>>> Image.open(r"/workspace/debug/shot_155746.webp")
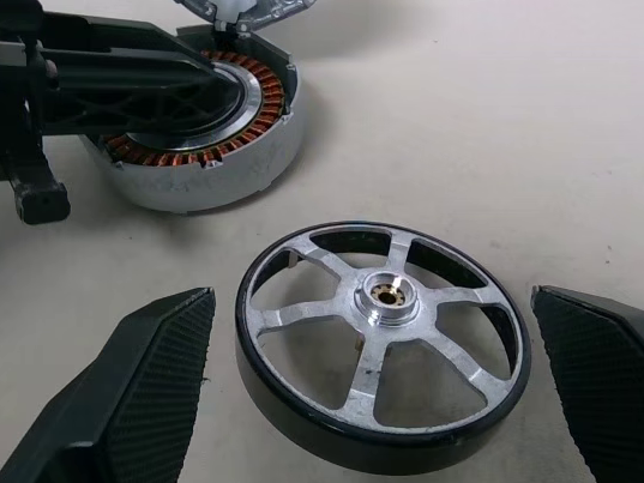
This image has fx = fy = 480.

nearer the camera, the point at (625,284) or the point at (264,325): The point at (264,325).
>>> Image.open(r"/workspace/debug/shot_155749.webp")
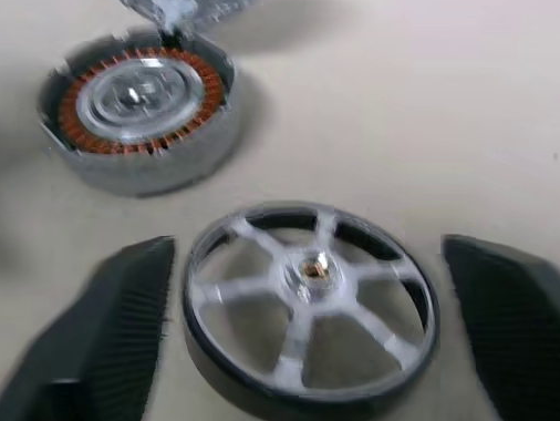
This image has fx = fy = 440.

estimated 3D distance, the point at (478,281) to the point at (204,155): 12.8cm.
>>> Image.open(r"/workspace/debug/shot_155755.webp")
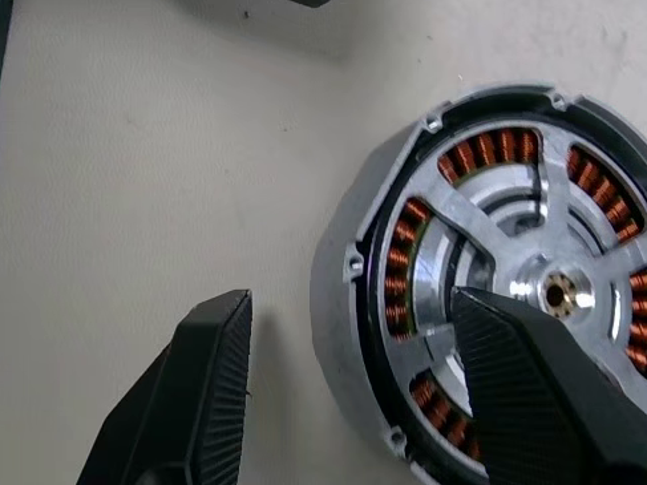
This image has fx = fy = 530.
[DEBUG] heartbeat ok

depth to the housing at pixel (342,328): 10.2cm.
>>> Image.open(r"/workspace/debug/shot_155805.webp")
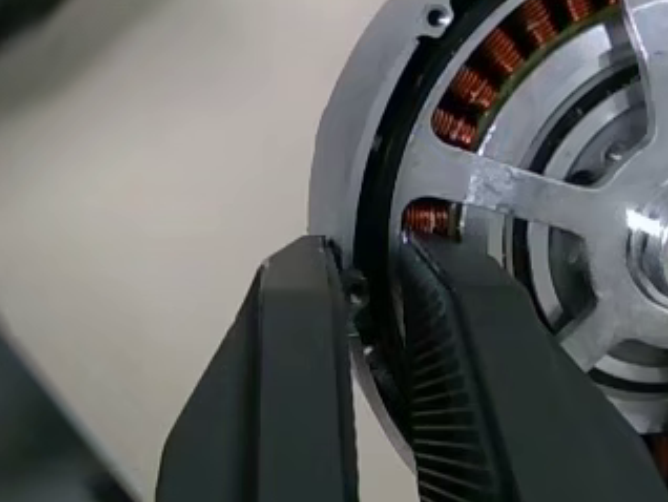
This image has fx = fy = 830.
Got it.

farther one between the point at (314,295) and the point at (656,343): The point at (656,343).
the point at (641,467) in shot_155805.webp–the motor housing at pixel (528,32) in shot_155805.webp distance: 5.2cm.
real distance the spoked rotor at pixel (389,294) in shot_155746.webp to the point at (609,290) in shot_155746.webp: 8.2cm.
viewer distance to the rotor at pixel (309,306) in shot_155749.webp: 13.6cm.
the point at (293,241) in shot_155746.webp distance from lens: 15.1cm.
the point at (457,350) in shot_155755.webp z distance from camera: 10.9cm.
